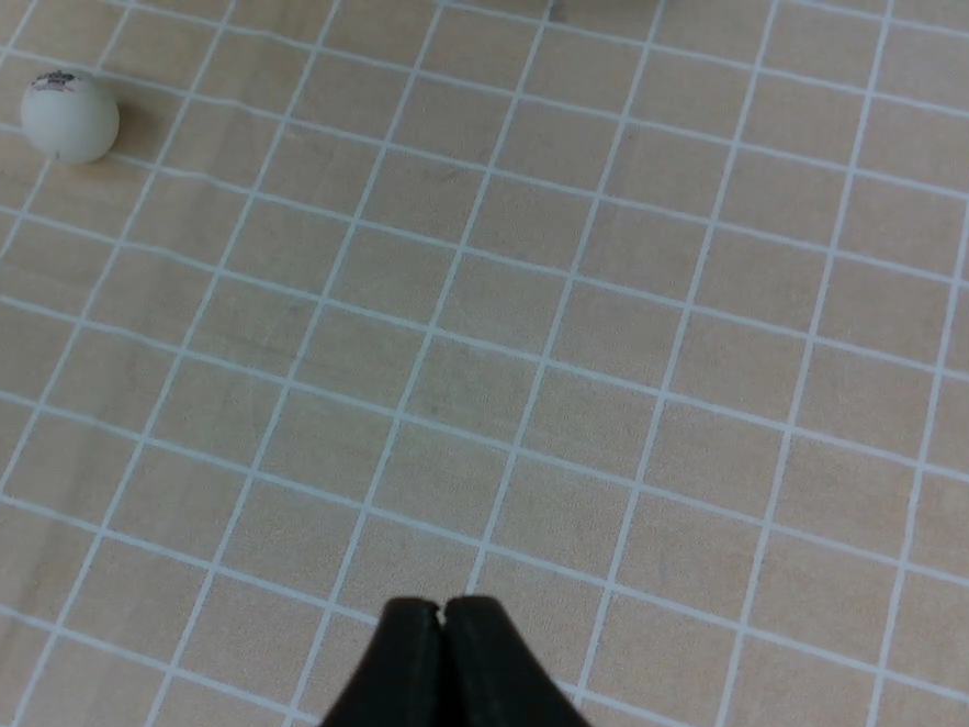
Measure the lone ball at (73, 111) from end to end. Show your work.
True size ≈ 3.8 cm
Edges: (45, 154), (95, 79)
Size in the image = √((95 − 45)² + (154 − 79)²) = 90 px
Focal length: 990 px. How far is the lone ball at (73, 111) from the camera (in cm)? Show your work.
Depth = focal length × true size ÷ size in the image = 990 × 3.8 ÷ 90 = 41.8 cm
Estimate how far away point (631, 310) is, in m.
0.403
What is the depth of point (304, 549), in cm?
38.2
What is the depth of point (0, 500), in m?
0.399
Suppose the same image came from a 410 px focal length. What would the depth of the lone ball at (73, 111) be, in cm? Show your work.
Depth = focal length × true size ÷ size in the image = 410 × 3.8 ÷ 90 = 17.3 cm
